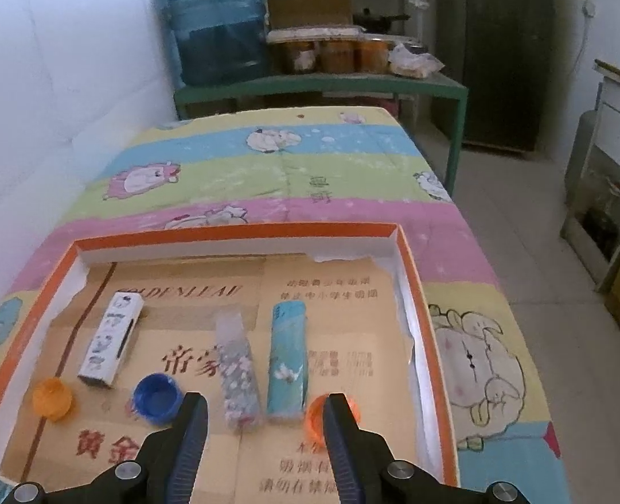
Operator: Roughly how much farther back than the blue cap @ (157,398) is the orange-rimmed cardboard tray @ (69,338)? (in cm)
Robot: 3.7
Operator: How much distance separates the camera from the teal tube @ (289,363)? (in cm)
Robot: 20.2
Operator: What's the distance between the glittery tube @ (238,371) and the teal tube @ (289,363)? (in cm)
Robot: 3.1
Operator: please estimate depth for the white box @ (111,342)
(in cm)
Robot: 21.0
